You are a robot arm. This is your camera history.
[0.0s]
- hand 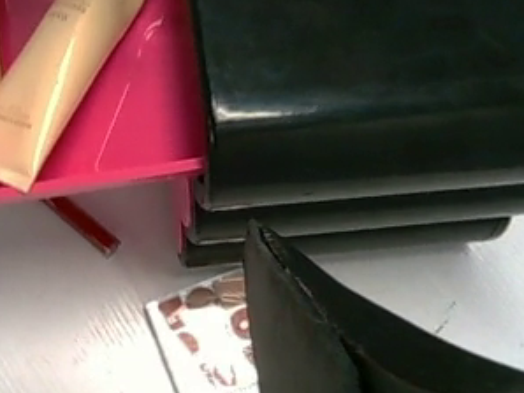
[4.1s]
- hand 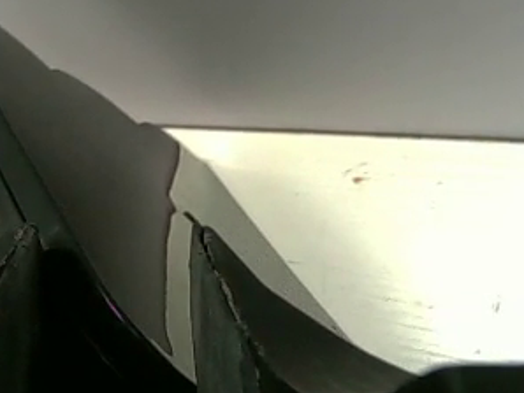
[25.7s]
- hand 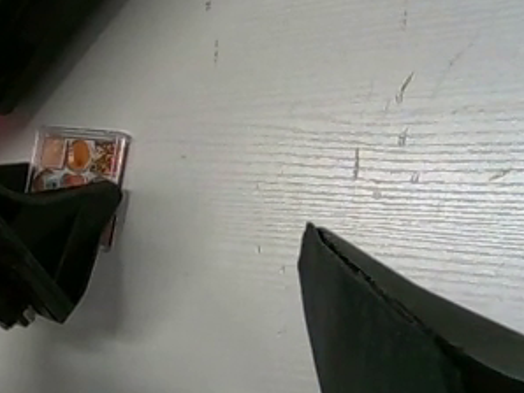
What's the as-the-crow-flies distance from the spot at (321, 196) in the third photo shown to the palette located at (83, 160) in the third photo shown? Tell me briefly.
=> Estimated: 15.2 cm.
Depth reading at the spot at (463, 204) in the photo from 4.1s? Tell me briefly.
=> 30.1 cm, roughly.
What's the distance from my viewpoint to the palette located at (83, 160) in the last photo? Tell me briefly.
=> 41.3 cm from the camera.
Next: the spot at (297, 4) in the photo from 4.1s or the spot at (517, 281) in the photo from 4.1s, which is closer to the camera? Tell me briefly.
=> Should be the spot at (297, 4) in the photo from 4.1s.
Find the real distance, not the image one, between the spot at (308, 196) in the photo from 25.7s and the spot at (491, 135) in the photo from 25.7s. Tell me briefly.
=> roughly 8.8 cm
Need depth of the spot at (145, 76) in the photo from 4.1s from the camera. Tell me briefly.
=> I'd estimate 33.9 cm.
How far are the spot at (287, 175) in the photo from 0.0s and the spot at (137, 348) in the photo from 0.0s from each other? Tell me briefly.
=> I get 18.1 cm.
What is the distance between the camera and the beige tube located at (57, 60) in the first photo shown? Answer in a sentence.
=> The camera is 29.7 cm from the beige tube located at (57, 60) in the first photo shown.
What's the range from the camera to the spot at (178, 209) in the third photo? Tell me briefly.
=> Its depth is about 38.2 cm.
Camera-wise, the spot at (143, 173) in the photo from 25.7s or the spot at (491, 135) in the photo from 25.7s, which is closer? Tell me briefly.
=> I'd say the spot at (491, 135) in the photo from 25.7s.
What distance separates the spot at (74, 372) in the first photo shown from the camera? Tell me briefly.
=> Estimated at 40.0 cm.
